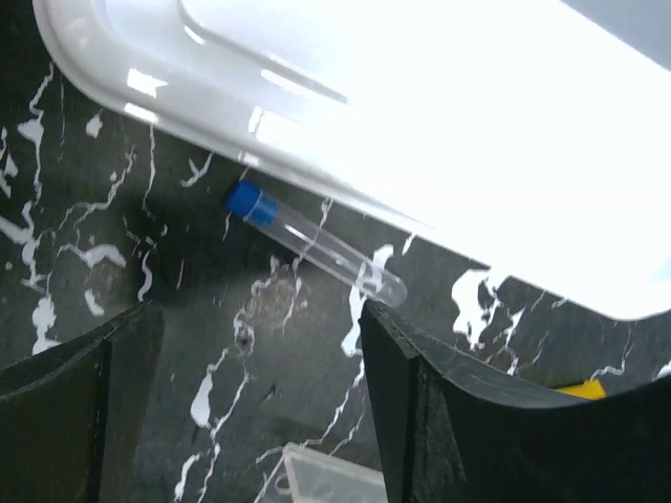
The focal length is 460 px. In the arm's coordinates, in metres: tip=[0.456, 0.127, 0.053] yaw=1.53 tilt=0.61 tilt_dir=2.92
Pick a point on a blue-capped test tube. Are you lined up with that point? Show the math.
Blue-capped test tube: at (280, 222)
Going straight down, the gripper lands at: (250, 274)
Error right in the image ≈ 0.012 m
Error up in the image ≈ 0.022 m
Image right, in the arm's axes = (cos(yaw), sin(yaw)) = (cos(1.53), sin(1.53)) = (0.041, 0.999)
Image up, in the arm's axes = (-sin(yaw), cos(yaw)) = (-0.999, 0.041)
Move = error right × image right + error up × image up = 0.012 × (0.041, 0.999) + 0.022 × (-0.999, 0.041) = (-0.021, 0.013) m
Goal = tip + move = (0.456, 0.127) + (-0.021, 0.013) = (0.435, 0.140) m
Distance to move = √((-0.021)² + 0.013²) = 0.025 m
Lined up (within 0.02 m)? 0.025 ≥ 0.02, so no
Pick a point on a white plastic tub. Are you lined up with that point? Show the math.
White plastic tub: at (472, 115)
Going straight down, the gripper lands at: (250, 274)
Error right in the image ≈ 0.083 m
Error up in the image ≈ 0.062 m
Image right, in the arm's axes = (cos(yaw), sin(yaw)) = (cos(1.53), sin(1.53)) = (0.041, 0.999)
Image up, in the arm's axes = (-sin(yaw), cos(yaw)) = (-0.999, 0.041)
Move = error right × image right + error up × image up = 0.083 × (0.041, 0.999) + 0.062 × (-0.999, 0.041) = (-0.059, 0.085) m
Goal = tip + move = (0.456, 0.127) + (-0.059, 0.085) = (0.397, 0.212) m
Distance to move = √((-0.059)² + 0.085²) = 0.103 m
Lined up (within 0.02 m)? 0.103 ≥ 0.02, so no
